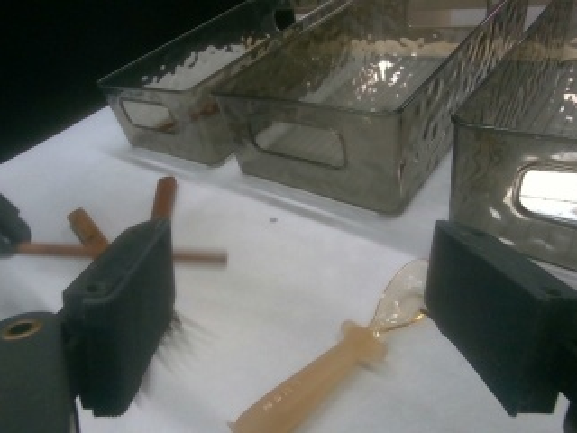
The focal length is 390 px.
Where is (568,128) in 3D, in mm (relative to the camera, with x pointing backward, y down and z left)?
(-301, -65, -206)

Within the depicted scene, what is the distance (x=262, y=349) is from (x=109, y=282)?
0.153 meters

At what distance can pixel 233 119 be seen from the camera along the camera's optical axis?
0.301 m

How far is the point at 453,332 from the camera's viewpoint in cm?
8.7

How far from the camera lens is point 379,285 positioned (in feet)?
0.742

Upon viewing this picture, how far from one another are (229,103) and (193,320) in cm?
15.8

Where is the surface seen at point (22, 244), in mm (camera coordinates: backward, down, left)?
(-231, 17, 164)

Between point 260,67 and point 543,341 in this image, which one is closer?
point 543,341

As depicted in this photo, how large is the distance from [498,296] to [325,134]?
0.203m

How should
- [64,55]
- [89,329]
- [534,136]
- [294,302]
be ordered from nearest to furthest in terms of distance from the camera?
[89,329]
[534,136]
[294,302]
[64,55]

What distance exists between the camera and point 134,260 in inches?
3.02

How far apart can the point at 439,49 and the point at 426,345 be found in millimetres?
356

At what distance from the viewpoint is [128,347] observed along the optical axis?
0.072 m

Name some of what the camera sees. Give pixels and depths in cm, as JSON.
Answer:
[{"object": "plastic spoon", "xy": [334, 361], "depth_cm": 18.5}]

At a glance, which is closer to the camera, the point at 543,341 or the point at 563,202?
the point at 543,341

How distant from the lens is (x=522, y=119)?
12.06 inches

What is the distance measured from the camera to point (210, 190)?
33.5cm

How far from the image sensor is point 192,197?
0.331m
